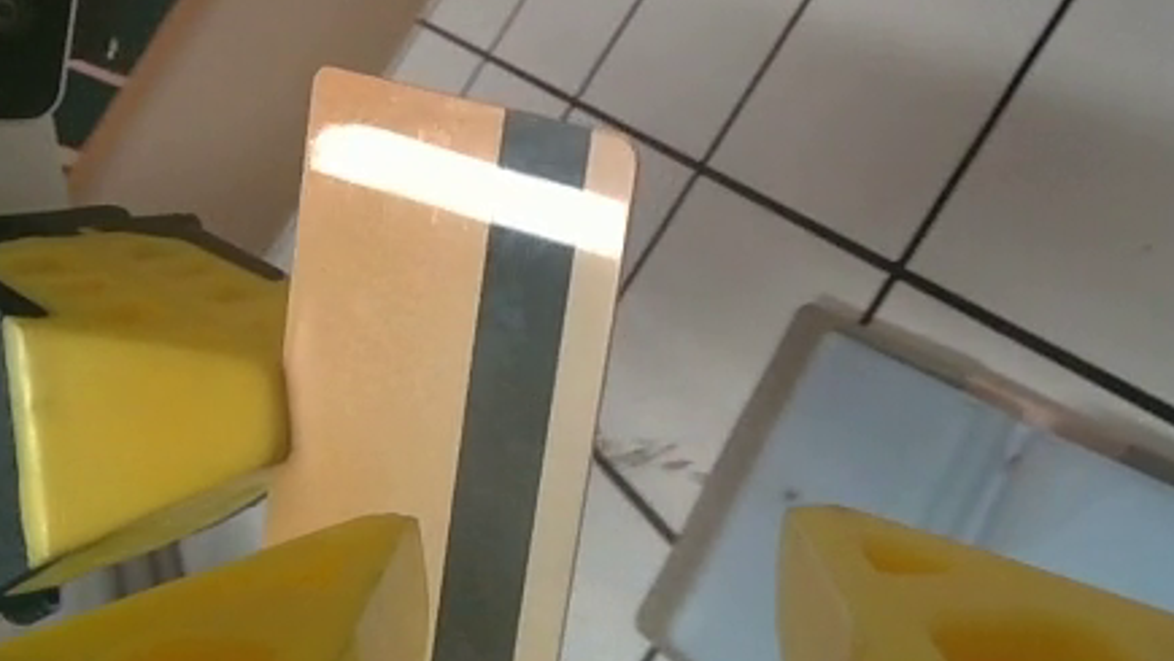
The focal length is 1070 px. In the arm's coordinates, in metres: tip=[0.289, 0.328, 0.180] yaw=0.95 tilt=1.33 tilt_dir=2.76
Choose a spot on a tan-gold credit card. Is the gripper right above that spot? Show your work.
Tan-gold credit card: pixel (457, 254)
Where the gripper would land: below the image
Gap right in the image ≈ -0.017 m
Gap up in the image ≈ 0.042 m
Image right, in the arm's axes = (cos(yaw), sin(yaw)) = (cos(0.95), sin(0.95)) = (0.582, 0.813)
Image up, in the arm's axes = (-sin(yaw), cos(yaw)) = (-0.813, 0.582)
Move = gap right · image right + gap up · image up = -0.017 · (0.582, 0.813) + 0.042 · (-0.813, 0.582) = (-0.044, 0.011) m
Target = tip + move = (0.289, 0.328) + (-0.044, 0.011) = (0.245, 0.339) m
Distance to move = √((-0.044)² + 0.011²) = 0.045 m
Lined up (within 0.02 m)? 0.045 ≥ 0.02, so no
